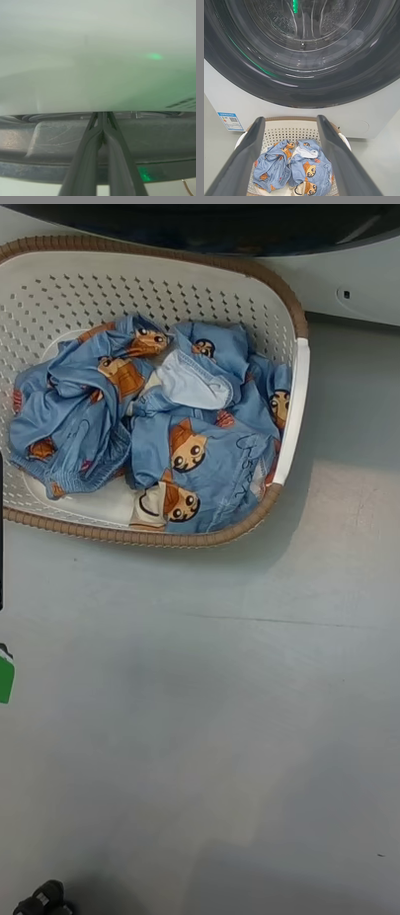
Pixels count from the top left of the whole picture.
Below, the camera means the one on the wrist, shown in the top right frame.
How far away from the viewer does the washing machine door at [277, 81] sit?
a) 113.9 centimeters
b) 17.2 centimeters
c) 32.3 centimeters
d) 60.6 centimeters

c) 32.3 centimeters

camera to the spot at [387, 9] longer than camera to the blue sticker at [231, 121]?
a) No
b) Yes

a) No

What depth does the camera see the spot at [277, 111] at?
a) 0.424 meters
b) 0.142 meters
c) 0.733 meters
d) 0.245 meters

a) 0.424 meters

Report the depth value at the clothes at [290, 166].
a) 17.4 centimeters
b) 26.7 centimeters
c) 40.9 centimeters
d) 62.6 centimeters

c) 40.9 centimeters

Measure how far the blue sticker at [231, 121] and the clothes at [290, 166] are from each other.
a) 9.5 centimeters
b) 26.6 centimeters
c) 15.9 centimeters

b) 26.6 centimeters

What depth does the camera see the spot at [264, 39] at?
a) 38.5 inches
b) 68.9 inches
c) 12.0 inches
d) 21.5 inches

c) 12.0 inches

